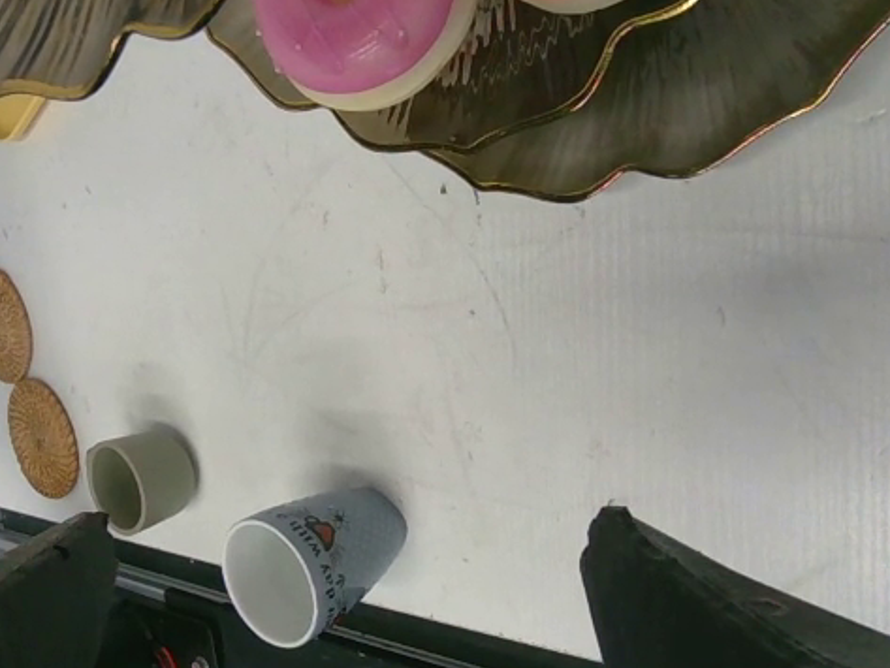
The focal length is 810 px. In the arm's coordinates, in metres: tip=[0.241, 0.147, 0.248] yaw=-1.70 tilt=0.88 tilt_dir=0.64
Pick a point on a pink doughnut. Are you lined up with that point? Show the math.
Pink doughnut: pixel (362, 27)
Spot straight below the gripper: (735, 339)
Gap right in the picture ≈ -0.062 m
Gap up in the picture ≈ 0.100 m
Picture right, in the arm's axes = (cos(yaw), sin(yaw)) = (cos(-1.70), sin(-1.70)) = (-0.129, -0.992)
Picture up, in the arm's axes = (-sin(yaw), cos(yaw)) = (0.992, -0.129)
Move = gap right * picture right + gap up * picture up = -0.062 * (-0.129, -0.992) + 0.100 * (0.992, -0.129) = (0.107, 0.049) m
Goal = tip + move = (0.241, 0.147) + (0.107, 0.049) = (0.348, 0.196) m
Length of the move = sqrt(0.107^2 + 0.049^2) = 0.118 m
Lined up (within 0.02 m)? 0.118 >= 0.02, so no
